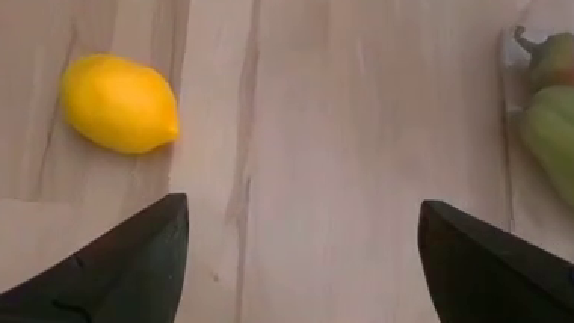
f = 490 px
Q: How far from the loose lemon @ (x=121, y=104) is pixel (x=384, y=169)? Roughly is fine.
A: It's about 16 centimeters.
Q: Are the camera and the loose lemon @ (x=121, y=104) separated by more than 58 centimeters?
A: No
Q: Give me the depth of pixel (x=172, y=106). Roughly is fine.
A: Estimated at 27 centimeters.
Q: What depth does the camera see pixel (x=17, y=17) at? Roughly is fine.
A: It's about 30 centimeters away.
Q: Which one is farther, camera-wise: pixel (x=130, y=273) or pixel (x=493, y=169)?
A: Pixel (x=493, y=169) is further.
